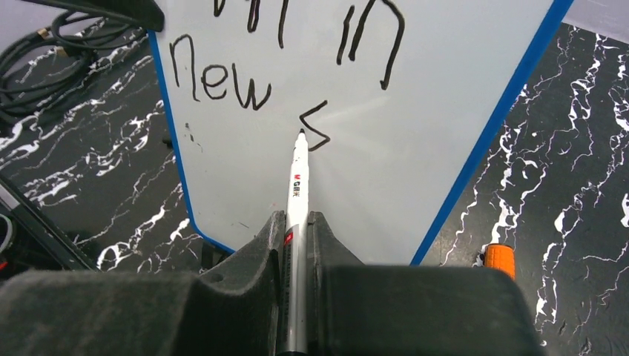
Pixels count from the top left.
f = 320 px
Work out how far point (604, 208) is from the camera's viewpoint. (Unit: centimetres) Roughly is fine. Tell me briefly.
From the viewpoint of this photo, point (604, 208) is 36 cm away.
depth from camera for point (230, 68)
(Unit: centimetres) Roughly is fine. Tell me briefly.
Seen from the camera, point (230, 68) lies at a depth of 20 cm.
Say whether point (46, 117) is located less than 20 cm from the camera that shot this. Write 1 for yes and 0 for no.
0
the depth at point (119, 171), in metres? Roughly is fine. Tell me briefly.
The distance from the camera to point (119, 171) is 0.40 m.
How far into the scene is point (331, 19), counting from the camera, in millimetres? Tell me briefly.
In this image, the depth of point (331, 19) is roughly 151 mm.
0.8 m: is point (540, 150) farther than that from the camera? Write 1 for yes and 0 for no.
0
